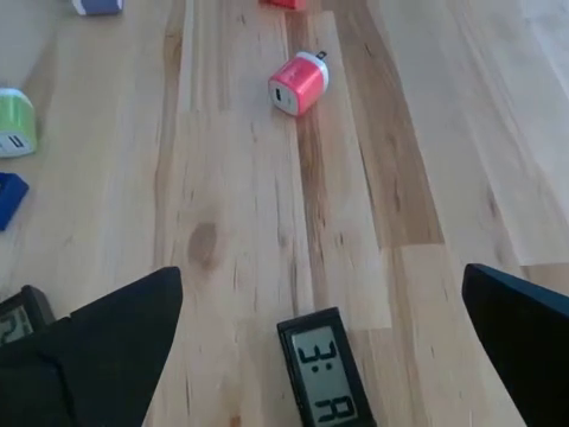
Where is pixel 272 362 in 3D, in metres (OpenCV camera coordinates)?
(-0.007, 0.081, 0.211)

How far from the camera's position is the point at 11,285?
22.9cm

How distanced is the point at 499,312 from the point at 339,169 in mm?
188

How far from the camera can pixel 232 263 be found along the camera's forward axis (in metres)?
0.237

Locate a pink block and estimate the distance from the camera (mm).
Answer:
[296, 82], 268 mm

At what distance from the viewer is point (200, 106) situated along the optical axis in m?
0.293

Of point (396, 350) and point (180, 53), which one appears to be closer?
point (396, 350)

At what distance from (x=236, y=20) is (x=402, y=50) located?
0.146 m

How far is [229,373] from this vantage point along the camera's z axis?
8.21 inches

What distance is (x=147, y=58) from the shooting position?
12.38 inches

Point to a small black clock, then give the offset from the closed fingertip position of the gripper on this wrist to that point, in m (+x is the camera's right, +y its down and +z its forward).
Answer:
(315, 386), offset (0.002, 0.069, 0.086)

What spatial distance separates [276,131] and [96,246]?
0.143m

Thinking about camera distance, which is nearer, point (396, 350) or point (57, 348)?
point (57, 348)

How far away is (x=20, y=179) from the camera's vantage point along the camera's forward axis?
0.820ft

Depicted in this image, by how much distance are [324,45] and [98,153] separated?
199 millimetres

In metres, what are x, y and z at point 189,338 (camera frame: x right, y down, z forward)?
(-0.053, 0.070, 0.216)

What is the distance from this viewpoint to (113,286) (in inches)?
9.03

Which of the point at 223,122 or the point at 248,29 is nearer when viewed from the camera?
the point at 223,122

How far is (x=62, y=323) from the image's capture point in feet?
0.235
